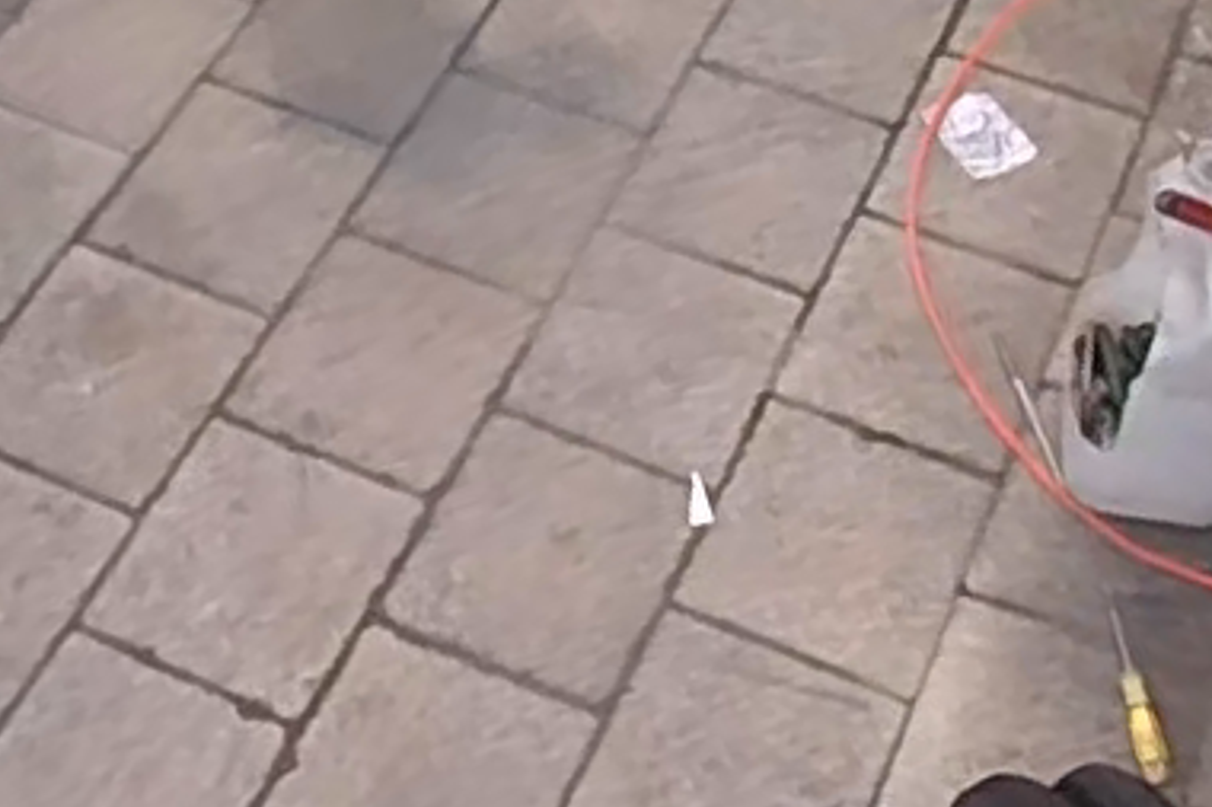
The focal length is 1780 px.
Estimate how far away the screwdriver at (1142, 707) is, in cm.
164.9
